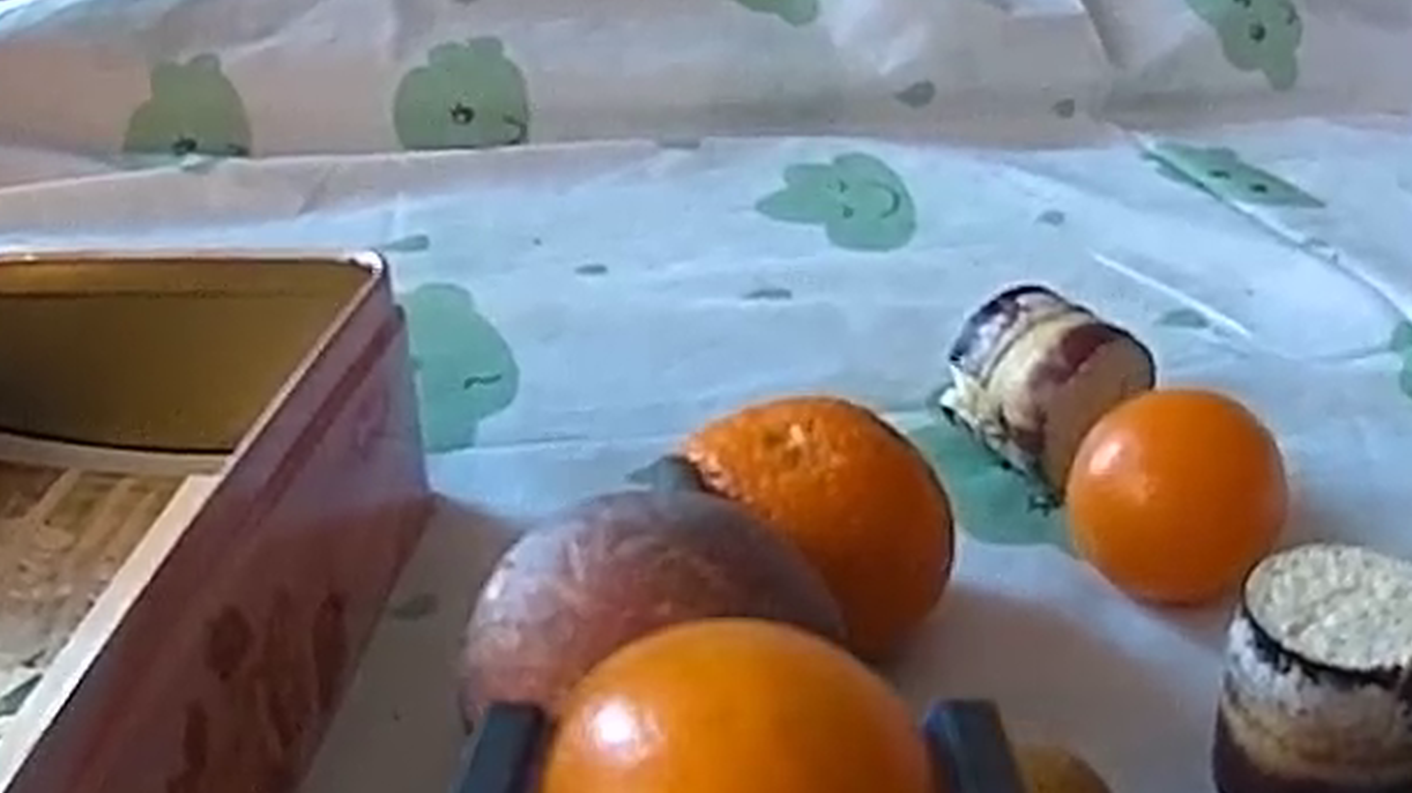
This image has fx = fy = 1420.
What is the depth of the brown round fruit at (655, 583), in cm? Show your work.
Real size ≈ 3.9 cm
Endpoints: (466, 631), (793, 549)
Size in pixels = sqrt((793 - 466)^2 + (631 - 549)^2) = 337 px
Distance = focal length * real size / size in pixels = 1420 * 3.9 / 337 = 16.4 cm
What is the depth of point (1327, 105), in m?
0.482
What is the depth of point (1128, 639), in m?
0.217
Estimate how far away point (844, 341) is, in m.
0.311
